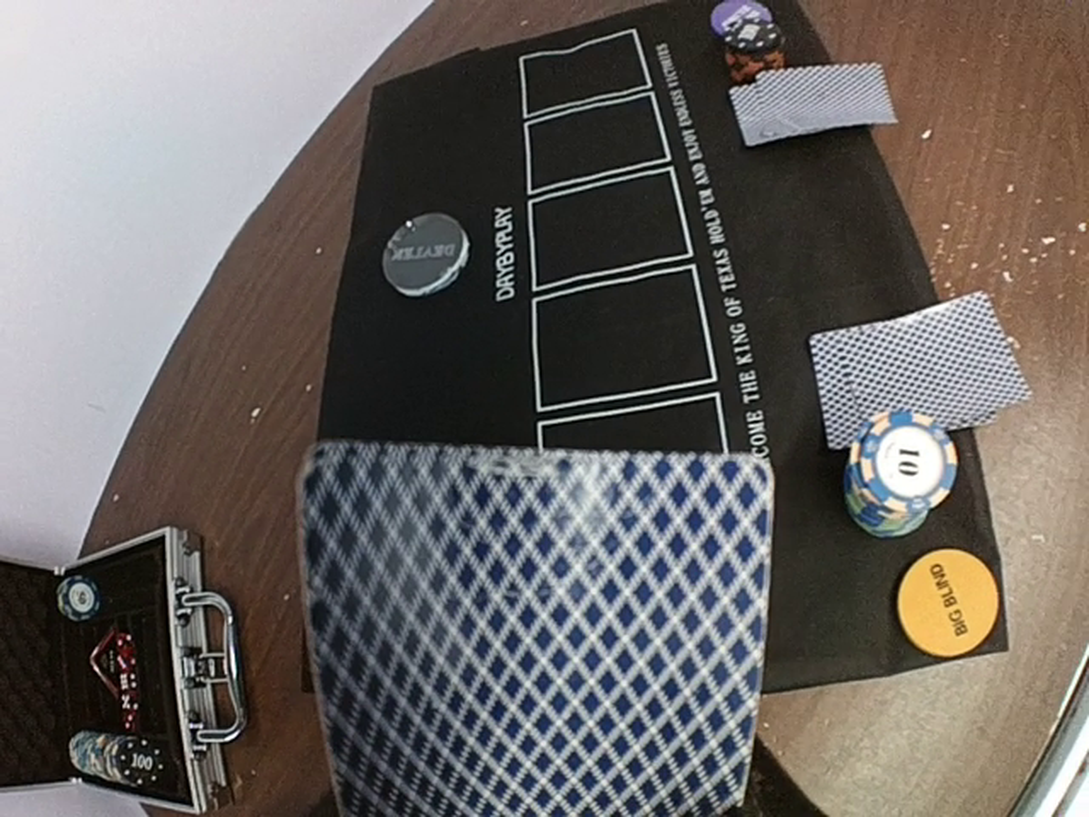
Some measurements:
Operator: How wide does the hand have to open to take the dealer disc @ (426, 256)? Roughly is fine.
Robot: Maybe 0.06 meters.
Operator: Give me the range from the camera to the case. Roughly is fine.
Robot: That's 0.34 meters.
